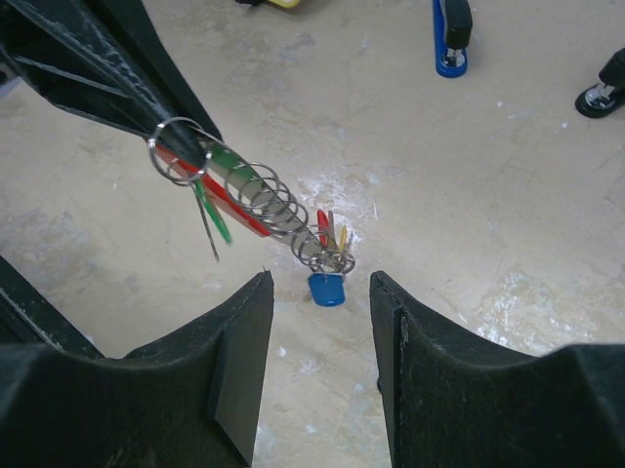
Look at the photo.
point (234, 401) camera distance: 9.1 centimetres
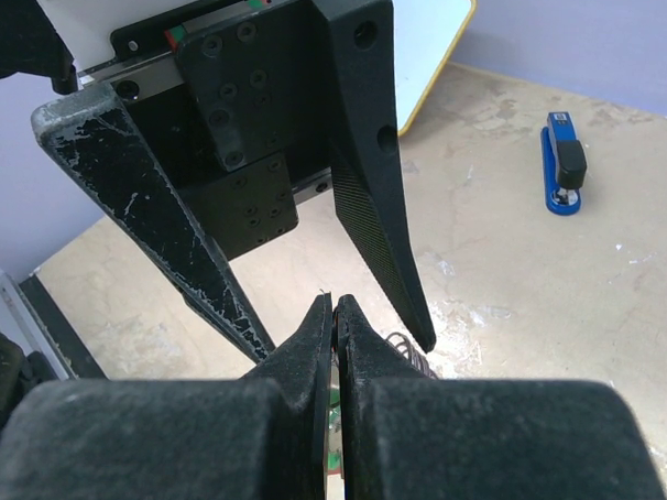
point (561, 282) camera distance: 44.5 centimetres
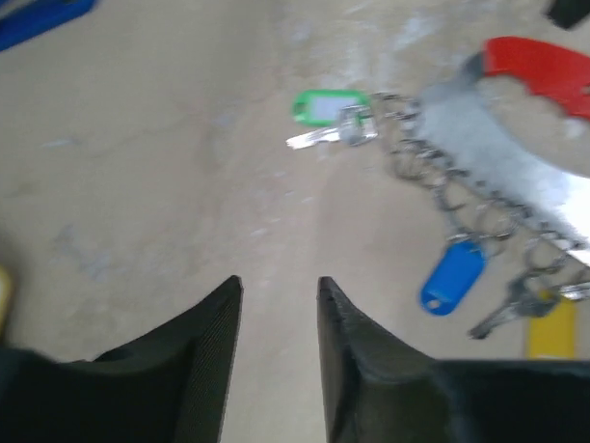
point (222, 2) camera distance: 26.1 centimetres
